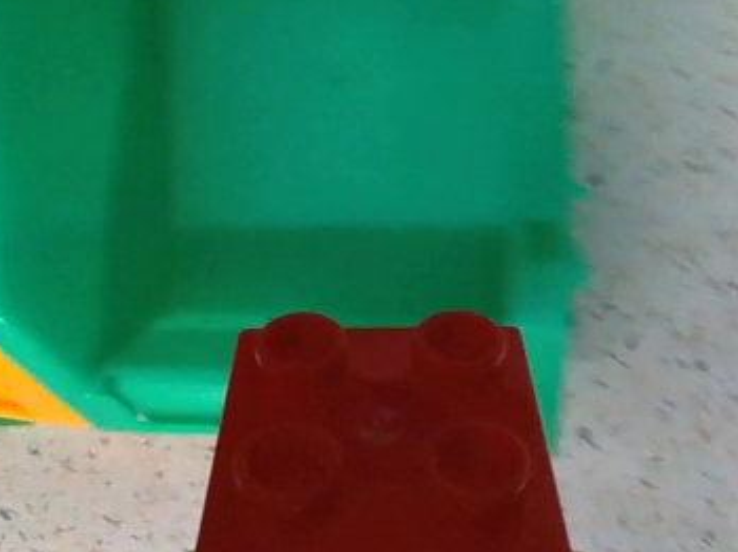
Operator: Which of the red brick at pixel 384,546 and the point at 728,53 is at the greater distance from the camera?
[a] the point at 728,53
[b] the red brick at pixel 384,546
Robot: a
Operator: distance camera the point at 414,220
[a] 13.2 cm
[b] 22.0 cm
Robot: b
Operator: I need to know: is the point at 258,171 over 10 cm from the camera?
[a] No
[b] Yes
Robot: b
Operator: Please tell me the depth of the point at 675,87 as seen from the camera.
[a] 42.6 cm
[b] 20.3 cm
[c] 187.1 cm
[d] 89.3 cm
Robot: b
